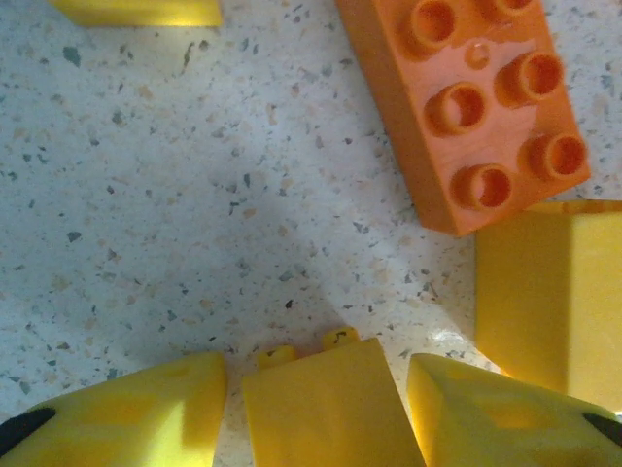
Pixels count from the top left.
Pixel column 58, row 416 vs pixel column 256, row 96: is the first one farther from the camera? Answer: No
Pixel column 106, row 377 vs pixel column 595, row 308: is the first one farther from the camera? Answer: Yes
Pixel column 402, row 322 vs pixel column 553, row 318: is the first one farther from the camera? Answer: Yes
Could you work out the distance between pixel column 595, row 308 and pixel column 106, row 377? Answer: ~10.6 cm
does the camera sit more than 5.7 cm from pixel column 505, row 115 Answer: Yes
